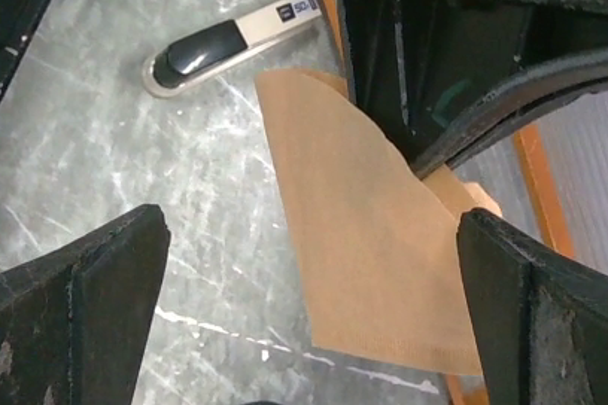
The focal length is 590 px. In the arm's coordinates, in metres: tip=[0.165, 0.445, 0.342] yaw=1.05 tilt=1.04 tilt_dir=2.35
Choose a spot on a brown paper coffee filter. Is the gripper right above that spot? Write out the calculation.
Brown paper coffee filter: pixel (371, 230)
Going straight down, the gripper lands at: (153, 203)
Error right in the picture ≈ 0.032 m
Error up in the picture ≈ -0.007 m
Picture right, in the arm's axes = (cos(yaw), sin(yaw)) = (cos(1.05), sin(1.05)) = (0.498, 0.867)
Picture up, in the arm's axes = (-sin(yaw), cos(yaw)) = (-0.867, 0.498)
Move = error right × picture right + error up × picture up = 0.032 × (0.498, 0.867) + (-0.007) × (-0.867, 0.498) = (0.022, 0.024) m
Goal = tip + move = (0.165, 0.445) + (0.022, 0.024) = (0.187, 0.469) m
Length of the move = √(0.022² + 0.024²) = 0.033 m
Lined up (within 0.02 m)? 0.033 ≥ 0.02, so no
